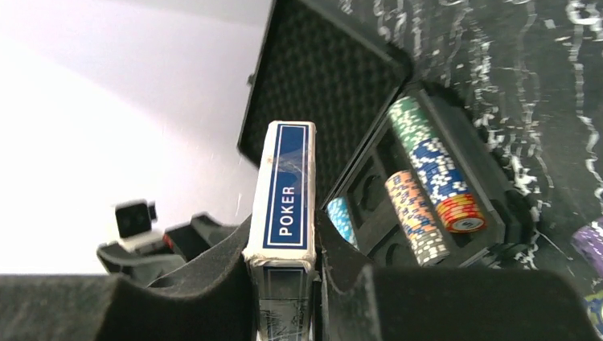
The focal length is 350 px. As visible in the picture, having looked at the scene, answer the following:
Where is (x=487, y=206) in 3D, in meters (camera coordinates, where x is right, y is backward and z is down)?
(0.160, -0.296, 0.031)

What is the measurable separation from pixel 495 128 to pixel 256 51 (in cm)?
70.6

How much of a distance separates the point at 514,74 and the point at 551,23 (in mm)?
49

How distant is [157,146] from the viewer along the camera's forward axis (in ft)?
2.682

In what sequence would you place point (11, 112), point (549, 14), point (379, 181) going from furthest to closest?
point (11, 112) → point (379, 181) → point (549, 14)

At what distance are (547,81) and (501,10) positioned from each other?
0.316 ft

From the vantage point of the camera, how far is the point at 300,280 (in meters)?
0.096

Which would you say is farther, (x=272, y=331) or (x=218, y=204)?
(x=218, y=204)

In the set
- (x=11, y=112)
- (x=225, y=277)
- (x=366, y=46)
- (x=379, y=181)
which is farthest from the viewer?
(x=11, y=112)

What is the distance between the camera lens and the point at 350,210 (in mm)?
523

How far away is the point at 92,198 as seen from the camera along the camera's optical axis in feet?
2.501

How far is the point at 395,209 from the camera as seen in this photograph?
418 mm

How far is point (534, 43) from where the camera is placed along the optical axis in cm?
31.6

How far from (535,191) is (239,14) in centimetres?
78.9

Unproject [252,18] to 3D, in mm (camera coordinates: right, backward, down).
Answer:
(-127, -895, -388)

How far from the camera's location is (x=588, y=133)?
0.887 feet

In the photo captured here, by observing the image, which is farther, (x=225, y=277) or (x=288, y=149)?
(x=288, y=149)

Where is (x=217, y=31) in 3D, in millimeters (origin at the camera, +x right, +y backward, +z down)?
(-214, -890, -353)

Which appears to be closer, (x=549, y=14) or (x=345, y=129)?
(x=549, y=14)

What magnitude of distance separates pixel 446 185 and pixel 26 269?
2.697 ft

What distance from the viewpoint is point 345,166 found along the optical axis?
1.748 feet

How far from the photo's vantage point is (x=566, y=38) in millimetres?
290

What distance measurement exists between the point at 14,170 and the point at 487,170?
0.862m
